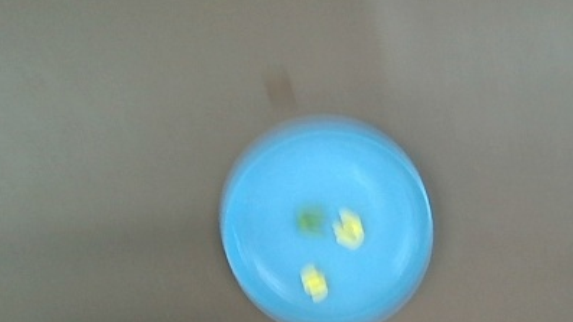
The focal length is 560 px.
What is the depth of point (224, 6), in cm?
51.4
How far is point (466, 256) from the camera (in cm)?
56.9
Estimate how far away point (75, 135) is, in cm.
52.8
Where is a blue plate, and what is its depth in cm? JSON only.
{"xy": [325, 204], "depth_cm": 54.5}
